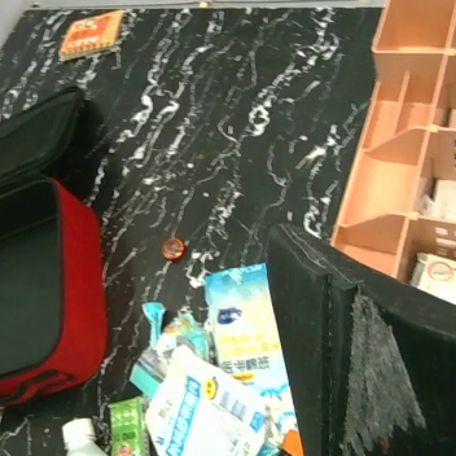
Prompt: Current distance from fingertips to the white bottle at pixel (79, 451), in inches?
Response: about 15.6 inches

